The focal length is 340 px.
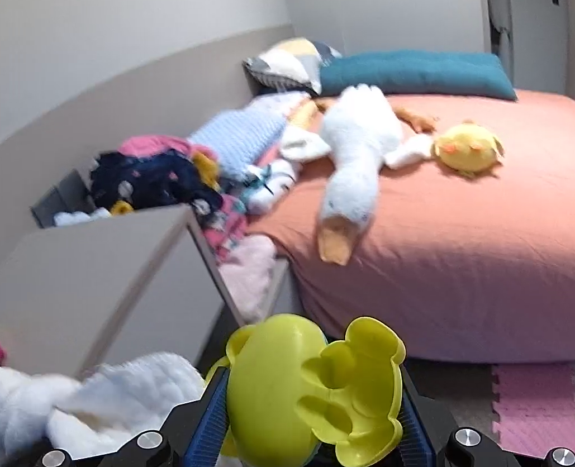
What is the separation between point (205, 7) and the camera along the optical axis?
4.339 ft

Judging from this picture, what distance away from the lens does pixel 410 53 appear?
1716mm

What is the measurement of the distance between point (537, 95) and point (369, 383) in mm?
2200

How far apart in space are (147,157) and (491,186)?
0.884m

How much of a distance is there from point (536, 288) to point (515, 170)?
1.350 ft

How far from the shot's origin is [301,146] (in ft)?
3.469

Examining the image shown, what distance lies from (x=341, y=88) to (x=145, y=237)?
5.185 ft

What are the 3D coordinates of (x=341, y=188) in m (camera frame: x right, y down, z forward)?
(0.122, -0.105, 0.782)

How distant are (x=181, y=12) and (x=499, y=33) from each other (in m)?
3.544

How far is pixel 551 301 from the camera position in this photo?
2.150 feet

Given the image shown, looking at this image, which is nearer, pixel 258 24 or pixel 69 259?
pixel 69 259

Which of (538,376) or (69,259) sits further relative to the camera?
(538,376)

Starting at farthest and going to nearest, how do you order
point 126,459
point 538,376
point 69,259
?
point 538,376 → point 69,259 → point 126,459

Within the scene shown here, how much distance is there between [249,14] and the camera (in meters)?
1.742

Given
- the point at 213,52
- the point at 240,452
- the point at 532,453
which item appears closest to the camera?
the point at 240,452

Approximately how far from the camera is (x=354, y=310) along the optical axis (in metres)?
0.847

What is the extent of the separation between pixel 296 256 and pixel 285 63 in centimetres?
132.3

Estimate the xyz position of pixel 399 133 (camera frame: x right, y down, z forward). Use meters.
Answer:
(0.354, -0.332, 1.038)

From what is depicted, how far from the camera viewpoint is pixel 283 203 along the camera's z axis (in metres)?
0.936

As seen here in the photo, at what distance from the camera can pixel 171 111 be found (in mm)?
1141

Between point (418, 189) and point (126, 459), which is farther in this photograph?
point (418, 189)

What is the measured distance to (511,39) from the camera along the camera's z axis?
2.740m

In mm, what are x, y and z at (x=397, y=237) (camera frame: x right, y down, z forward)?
(251, 4, 763)
